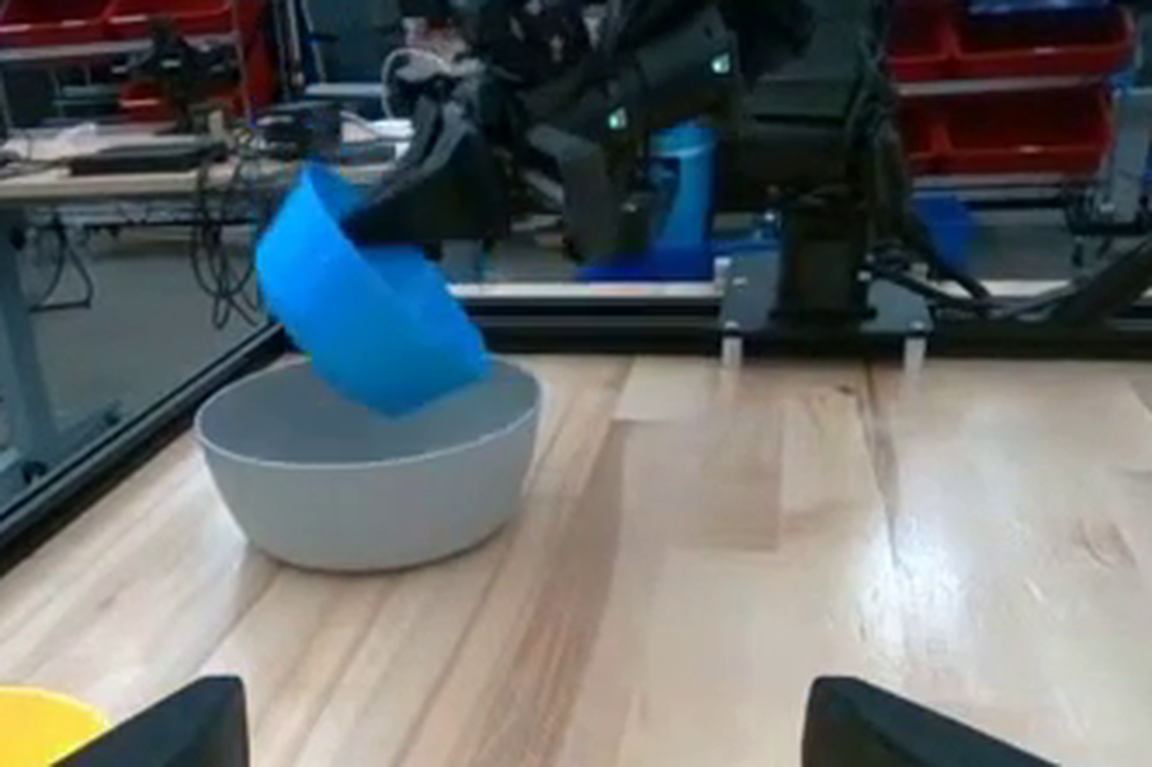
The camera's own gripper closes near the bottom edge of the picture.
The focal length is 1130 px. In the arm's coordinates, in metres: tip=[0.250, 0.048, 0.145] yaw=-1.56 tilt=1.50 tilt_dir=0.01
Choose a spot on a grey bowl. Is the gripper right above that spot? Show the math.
Grey bowl: at (352, 477)
Going straight down, the gripper lands: below the image
Offset right in the image ~ -0.048 m
Offset up in the image ~ 0.336 m
Image right, in the arm's axes = (cos(yaw), sin(yaw)) = (cos(-1.56), sin(-1.56)) = (0.011, -1.000)
Image up, in the arm's axes = (-sin(yaw), cos(yaw)) = (1.000, 0.011)
Move = offset right * image right + offset up * image up = -0.048 * (0.011, -1.000) + 0.336 * (1.000, 0.011) = (0.335, 0.052) m
Target = tip + move = (0.250, 0.048) + (0.335, 0.052) = (0.585, 0.100) m
Length of the move = sqrt(0.335**2 + 0.052**2) = 0.339 m
Lined up (within 0.02 m)? 0.339 >= 0.02, so no
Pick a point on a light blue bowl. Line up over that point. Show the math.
Light blue bowl: at (366, 282)
Going straight down, the gripper lands: below the image
Offset right in the image ~ -0.038 m
Offset up in the image ~ 0.362 m
Image right, in the arm's axes = (cos(yaw), sin(yaw)) = (cos(-1.56), sin(-1.56)) = (0.011, -1.000)
Image up, in the arm's axes = (-sin(yaw), cos(yaw)) = (1.000, 0.011)
Move = offset right * image right + offset up * image up = -0.038 * (0.011, -1.000) + 0.362 * (1.000, 0.011) = (0.362, 0.042) m
Target = tip + move = (0.250, 0.048) + (0.362, 0.042) = (0.612, 0.090) m
Length of the move = sqrt(0.362**2 + 0.042**2) = 0.364 m
Lined up already (within 0.02 m)? 0.364 >= 0.02, so no
